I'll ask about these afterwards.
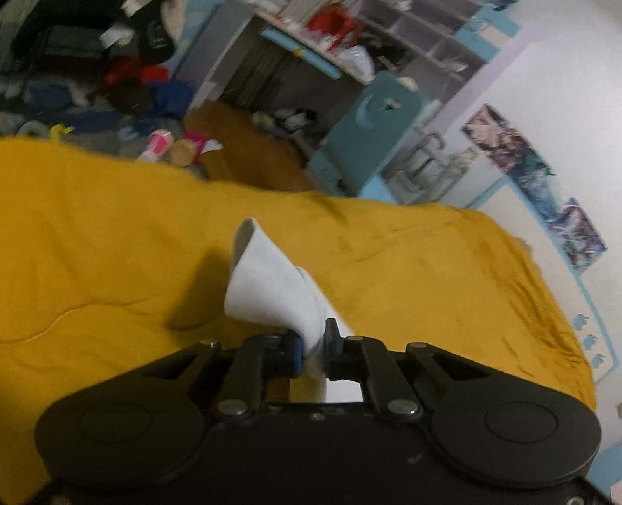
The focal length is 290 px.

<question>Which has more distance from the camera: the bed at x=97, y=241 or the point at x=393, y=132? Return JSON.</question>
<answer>{"value": "point at x=393, y=132"}</answer>
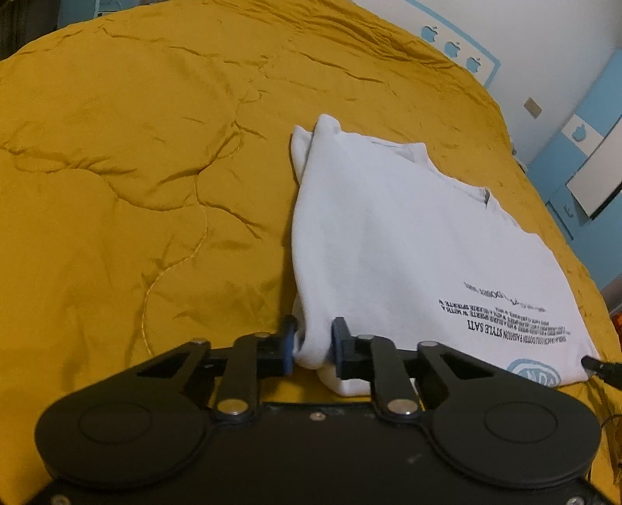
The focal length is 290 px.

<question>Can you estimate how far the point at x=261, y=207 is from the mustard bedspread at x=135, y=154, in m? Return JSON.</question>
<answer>{"value_m": 0.11}</answer>
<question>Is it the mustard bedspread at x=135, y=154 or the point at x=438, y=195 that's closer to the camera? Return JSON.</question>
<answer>{"value": "mustard bedspread at x=135, y=154"}</answer>
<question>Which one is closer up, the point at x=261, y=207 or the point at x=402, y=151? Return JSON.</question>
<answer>{"value": "point at x=261, y=207"}</answer>
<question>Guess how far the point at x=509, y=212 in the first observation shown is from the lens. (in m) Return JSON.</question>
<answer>{"value_m": 1.44}</answer>
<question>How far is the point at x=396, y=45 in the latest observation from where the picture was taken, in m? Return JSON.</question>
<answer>{"value_m": 1.01}</answer>
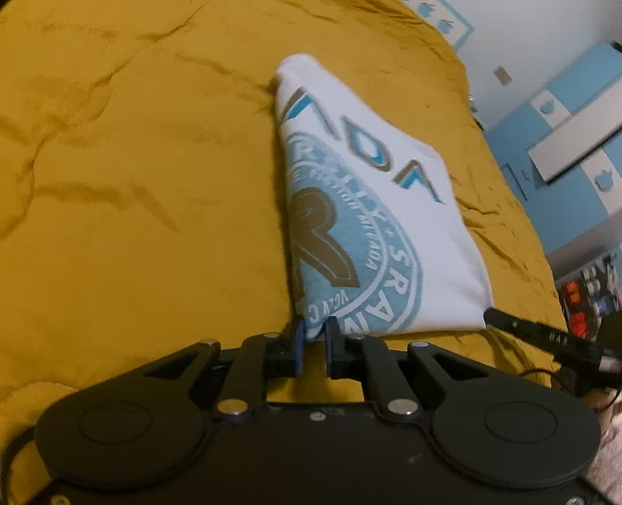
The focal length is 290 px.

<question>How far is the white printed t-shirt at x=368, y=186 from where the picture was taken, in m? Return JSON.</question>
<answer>{"value_m": 0.24}</answer>
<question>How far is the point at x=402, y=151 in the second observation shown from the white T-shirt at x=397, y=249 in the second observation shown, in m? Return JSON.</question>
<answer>{"value_m": 0.21}</answer>
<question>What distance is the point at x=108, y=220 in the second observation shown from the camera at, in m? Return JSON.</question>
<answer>{"value_m": 0.14}</answer>
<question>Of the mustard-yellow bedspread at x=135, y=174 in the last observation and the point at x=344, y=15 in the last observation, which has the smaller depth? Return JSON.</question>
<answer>{"value": "mustard-yellow bedspread at x=135, y=174 in the last observation"}</answer>
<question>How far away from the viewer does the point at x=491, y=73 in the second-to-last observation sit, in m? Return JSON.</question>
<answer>{"value_m": 1.31}</answer>
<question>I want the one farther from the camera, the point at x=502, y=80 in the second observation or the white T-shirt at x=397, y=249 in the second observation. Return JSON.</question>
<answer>{"value": "point at x=502, y=80 in the second observation"}</answer>
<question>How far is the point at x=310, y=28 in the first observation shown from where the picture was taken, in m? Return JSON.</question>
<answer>{"value_m": 1.51}</answer>
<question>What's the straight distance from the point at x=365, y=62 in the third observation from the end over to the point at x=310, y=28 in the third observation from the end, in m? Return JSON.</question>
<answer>{"value_m": 0.46}</answer>
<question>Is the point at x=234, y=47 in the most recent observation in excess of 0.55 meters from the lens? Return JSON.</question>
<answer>{"value": false}</answer>
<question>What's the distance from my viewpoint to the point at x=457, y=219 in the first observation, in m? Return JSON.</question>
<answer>{"value_m": 1.09}</answer>
